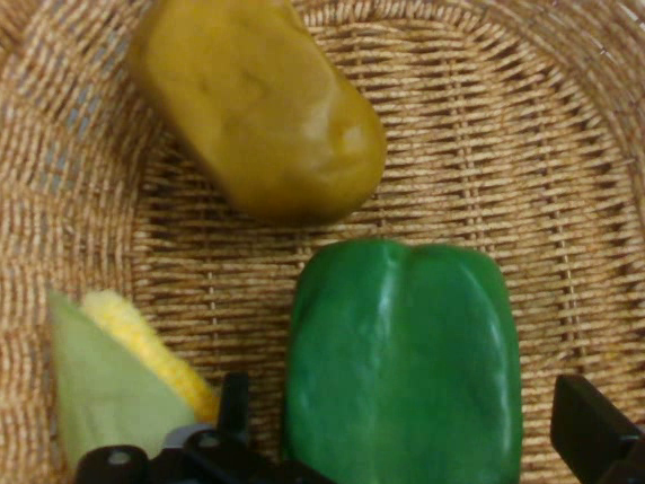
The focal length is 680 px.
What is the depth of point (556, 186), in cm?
23.6
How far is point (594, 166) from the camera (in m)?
0.24
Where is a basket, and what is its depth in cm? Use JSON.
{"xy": [60, 185], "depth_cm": 23.0}
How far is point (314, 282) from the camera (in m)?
0.18
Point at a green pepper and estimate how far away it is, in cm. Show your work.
Pixel: (403, 408)
Edges: (289, 371), (519, 371)
Size in the image = 519 - 289 = 230 px
True size ≈ 5.7 cm
Depth = focal length * true size / size in the image = 680 * 5.7 / 230 = 16.9 cm
